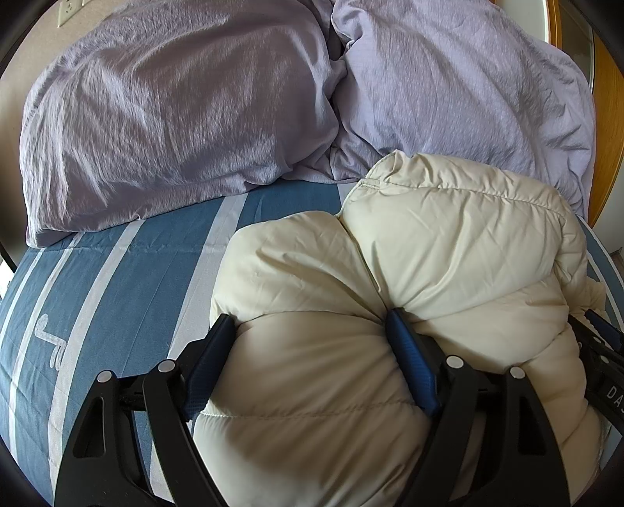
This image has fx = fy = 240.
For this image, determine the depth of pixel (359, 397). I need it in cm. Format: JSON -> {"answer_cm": 7.2}
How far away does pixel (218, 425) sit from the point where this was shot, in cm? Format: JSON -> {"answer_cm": 6.5}
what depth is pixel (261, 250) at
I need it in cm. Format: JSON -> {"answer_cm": 10.8}
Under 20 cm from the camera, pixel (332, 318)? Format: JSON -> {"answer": true}
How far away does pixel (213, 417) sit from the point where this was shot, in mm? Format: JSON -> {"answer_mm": 68}
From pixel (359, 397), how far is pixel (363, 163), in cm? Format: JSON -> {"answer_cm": 24.6}
